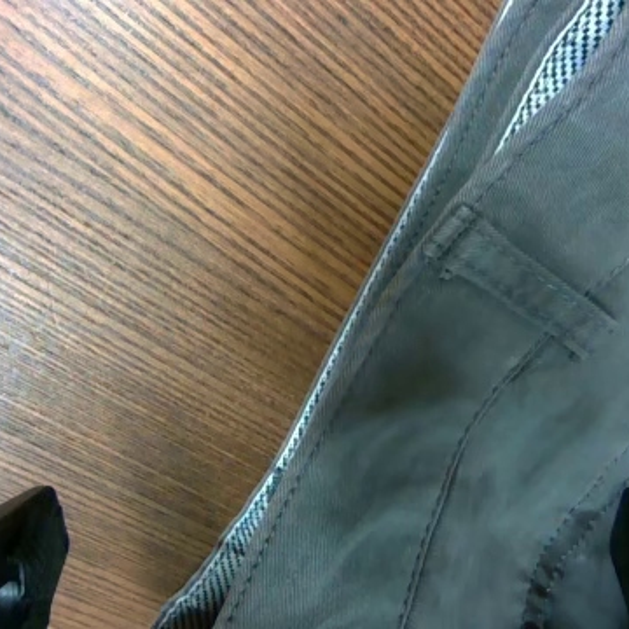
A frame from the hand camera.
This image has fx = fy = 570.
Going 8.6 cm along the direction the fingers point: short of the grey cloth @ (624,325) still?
no
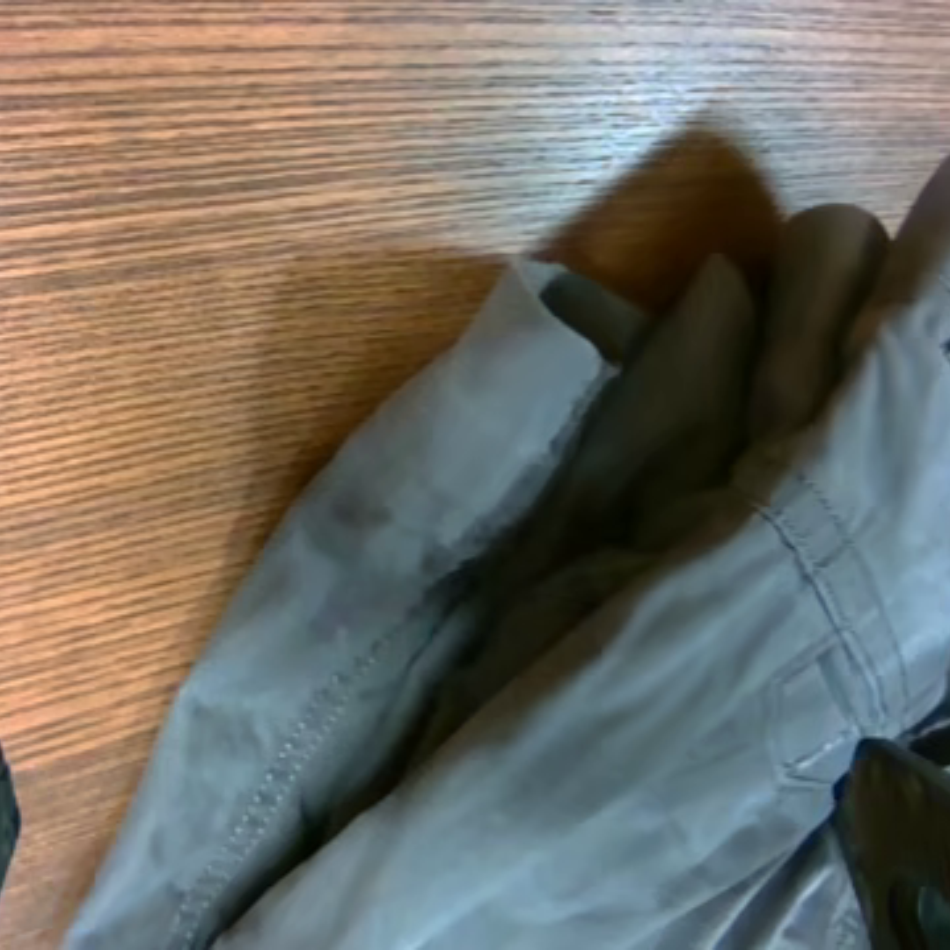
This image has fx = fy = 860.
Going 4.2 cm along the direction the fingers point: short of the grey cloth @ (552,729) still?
yes
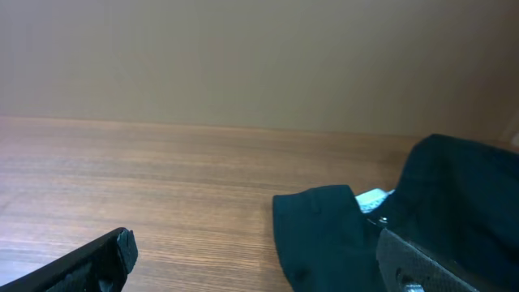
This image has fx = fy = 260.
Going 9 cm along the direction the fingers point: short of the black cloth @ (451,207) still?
yes
